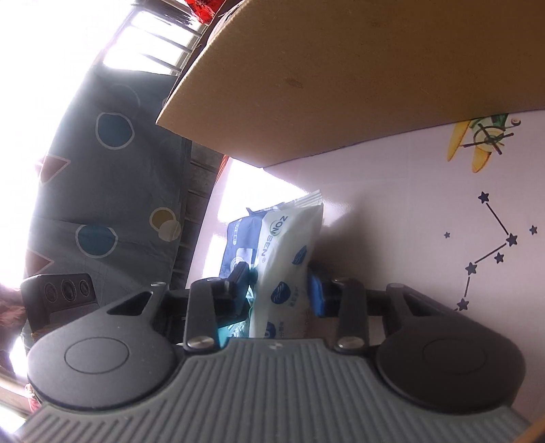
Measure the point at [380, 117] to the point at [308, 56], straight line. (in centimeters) 6.1 cm
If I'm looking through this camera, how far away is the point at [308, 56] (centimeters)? 10.2 cm
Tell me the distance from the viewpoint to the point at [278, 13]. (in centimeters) 8.0 cm
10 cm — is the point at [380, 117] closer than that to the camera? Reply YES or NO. NO
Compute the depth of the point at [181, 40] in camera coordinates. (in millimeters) 1241 mm
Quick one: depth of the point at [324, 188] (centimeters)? 19.7 cm
